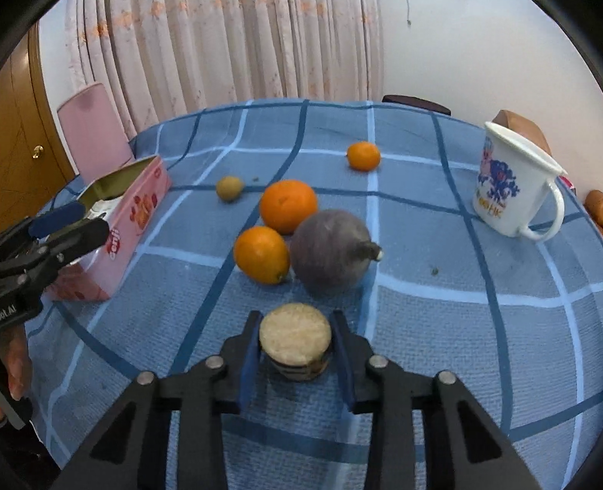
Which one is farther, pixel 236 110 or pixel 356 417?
pixel 236 110

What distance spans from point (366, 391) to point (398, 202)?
0.611 ft

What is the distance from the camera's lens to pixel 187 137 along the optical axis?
37.7cm

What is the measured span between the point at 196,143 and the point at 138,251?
10.23 inches

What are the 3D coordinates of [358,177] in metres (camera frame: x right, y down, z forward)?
(0.063, -0.076, 0.249)

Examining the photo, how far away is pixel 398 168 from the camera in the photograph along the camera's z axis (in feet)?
0.856

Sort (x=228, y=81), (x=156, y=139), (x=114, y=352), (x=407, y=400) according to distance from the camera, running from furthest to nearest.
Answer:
(x=228, y=81), (x=156, y=139), (x=114, y=352), (x=407, y=400)

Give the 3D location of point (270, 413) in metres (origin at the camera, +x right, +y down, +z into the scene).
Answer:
(-0.016, 0.086, 0.097)

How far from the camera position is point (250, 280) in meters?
0.161

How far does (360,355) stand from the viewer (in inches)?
3.27

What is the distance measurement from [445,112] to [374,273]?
2002mm

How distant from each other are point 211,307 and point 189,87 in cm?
124.1

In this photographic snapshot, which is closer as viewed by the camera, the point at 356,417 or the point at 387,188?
the point at 356,417

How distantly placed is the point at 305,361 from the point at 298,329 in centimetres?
1.6

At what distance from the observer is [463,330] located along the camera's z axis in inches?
4.63

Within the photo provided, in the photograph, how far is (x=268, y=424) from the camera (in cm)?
9.3

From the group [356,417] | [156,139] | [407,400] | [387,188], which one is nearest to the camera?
[407,400]

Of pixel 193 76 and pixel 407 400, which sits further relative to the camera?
pixel 193 76

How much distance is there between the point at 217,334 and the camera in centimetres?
13.2

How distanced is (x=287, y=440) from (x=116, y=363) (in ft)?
0.421

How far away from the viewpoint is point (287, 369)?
0.316ft

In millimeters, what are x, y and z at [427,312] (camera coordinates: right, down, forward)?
(81, 42, 130)

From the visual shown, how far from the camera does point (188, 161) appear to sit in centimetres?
33.4
